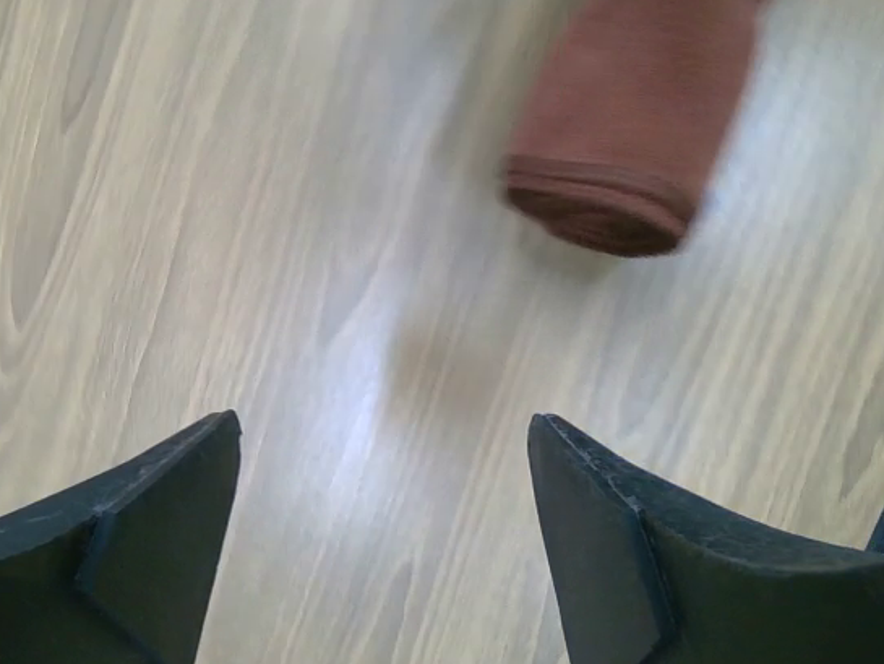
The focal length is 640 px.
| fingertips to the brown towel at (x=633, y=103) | 5.0in. |
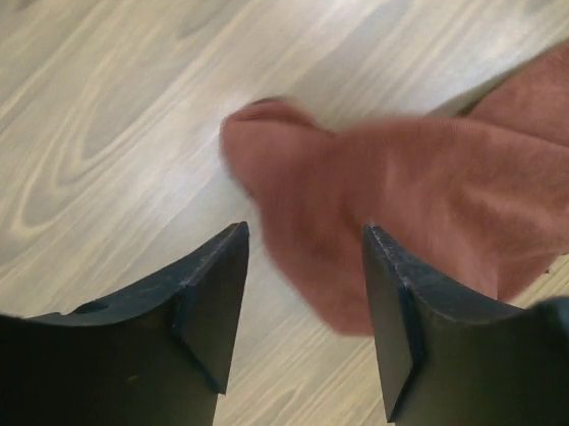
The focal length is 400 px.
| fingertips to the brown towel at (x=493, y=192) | 6.7in. |
